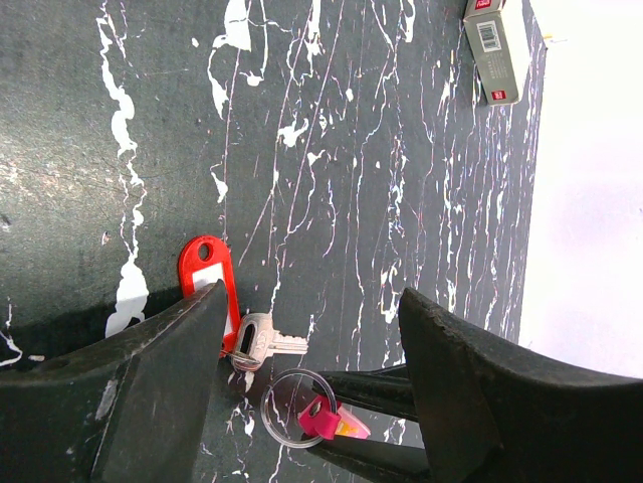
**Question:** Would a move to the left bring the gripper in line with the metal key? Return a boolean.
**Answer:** true

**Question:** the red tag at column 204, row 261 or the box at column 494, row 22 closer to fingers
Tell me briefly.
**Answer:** The red tag is the closer one.

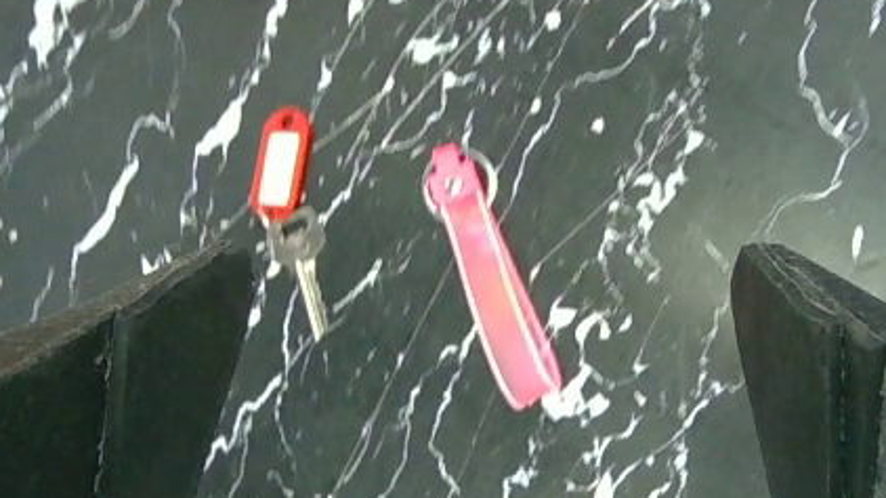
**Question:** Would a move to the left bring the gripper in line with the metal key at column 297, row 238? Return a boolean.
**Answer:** true

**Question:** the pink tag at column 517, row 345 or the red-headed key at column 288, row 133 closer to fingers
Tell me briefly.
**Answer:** The pink tag is the closer one.

